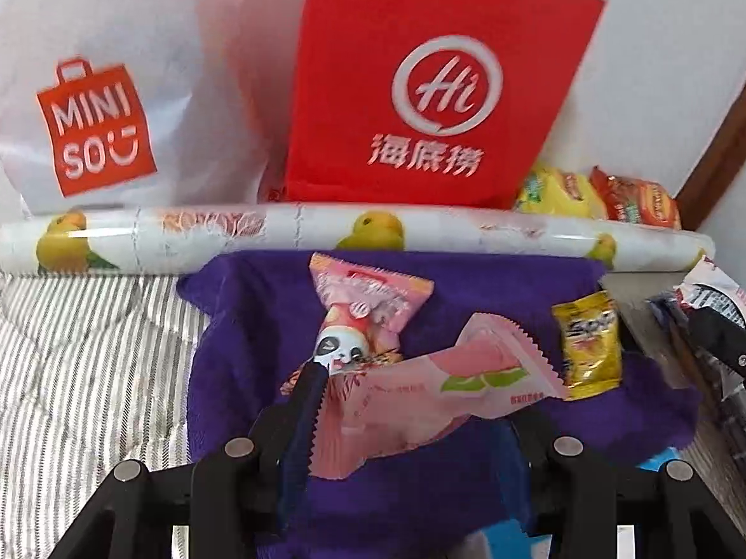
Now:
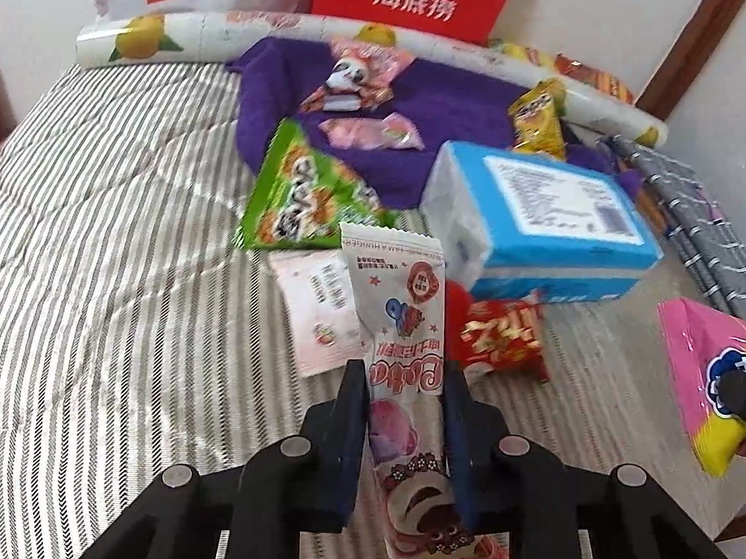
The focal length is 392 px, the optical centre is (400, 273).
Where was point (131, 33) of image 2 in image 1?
[52, 245]
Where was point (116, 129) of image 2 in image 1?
[60, 421]
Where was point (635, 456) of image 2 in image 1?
out of view
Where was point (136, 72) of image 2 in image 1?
[72, 292]
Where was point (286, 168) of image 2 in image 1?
out of view
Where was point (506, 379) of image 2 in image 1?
out of view
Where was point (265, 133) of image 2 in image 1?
hidden
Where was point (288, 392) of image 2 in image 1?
out of view
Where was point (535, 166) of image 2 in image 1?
hidden
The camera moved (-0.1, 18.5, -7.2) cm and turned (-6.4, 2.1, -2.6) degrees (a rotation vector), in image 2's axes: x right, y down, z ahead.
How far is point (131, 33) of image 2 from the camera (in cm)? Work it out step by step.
Same point in image 1: (52, 245)
Lens distortion: too large to triangulate
Depth by eye ~ 26.5 cm
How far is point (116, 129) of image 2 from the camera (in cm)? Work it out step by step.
Same point in image 1: (60, 421)
Lens distortion: too large to triangulate
Depth by eye ~ 24.2 cm
